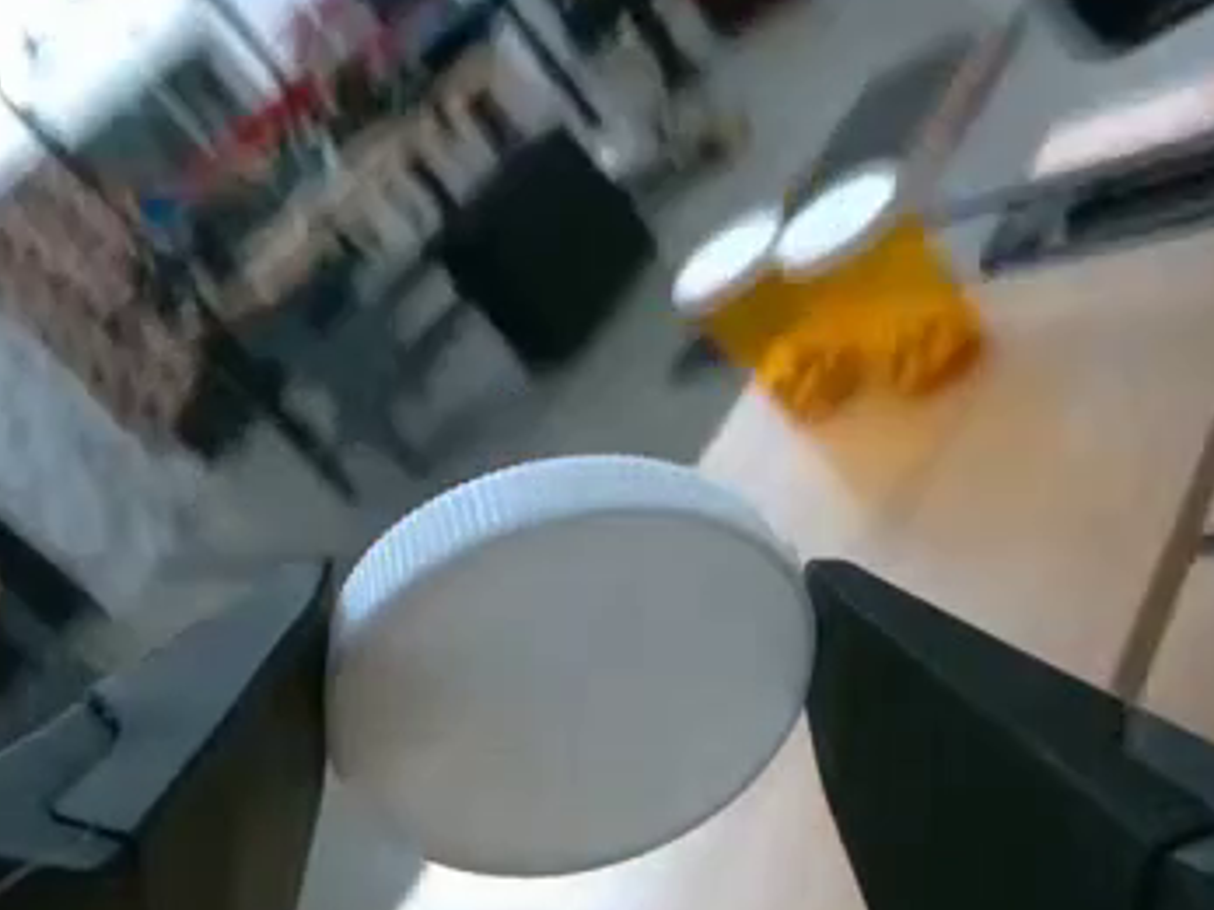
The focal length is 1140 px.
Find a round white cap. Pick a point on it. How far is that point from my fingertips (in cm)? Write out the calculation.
Where the fingertips would meet: pixel (588, 617), depth ≈ 11.0 cm
Round white cap: pixel (579, 537), depth ≈ 9.2 cm
Forward = object depth - fingertip depth = 9.2 - 11.0 = -1.8 cm
Right of the fingertips ≈ -0.2 cm
Down from the fingertips ≈ -0.9 cm
Total distance = √(forward² + right² + down²) = √((-1.8)² + (-0.2)² + (-0.9)²) = 2.0 cm
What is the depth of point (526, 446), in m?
3.309
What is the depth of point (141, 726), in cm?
7.1
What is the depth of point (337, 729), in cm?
9.6
